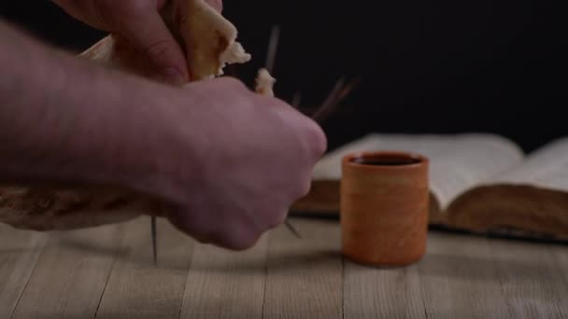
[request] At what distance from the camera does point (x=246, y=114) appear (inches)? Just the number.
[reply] 27.2
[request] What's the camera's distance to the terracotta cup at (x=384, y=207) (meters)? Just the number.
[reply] 0.954
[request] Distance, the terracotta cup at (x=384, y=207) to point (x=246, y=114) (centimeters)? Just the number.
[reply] 29.1
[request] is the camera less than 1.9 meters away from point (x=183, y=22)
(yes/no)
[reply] Yes.
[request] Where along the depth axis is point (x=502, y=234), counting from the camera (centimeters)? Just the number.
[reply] 104.6
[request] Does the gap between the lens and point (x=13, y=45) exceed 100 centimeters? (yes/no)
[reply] No.
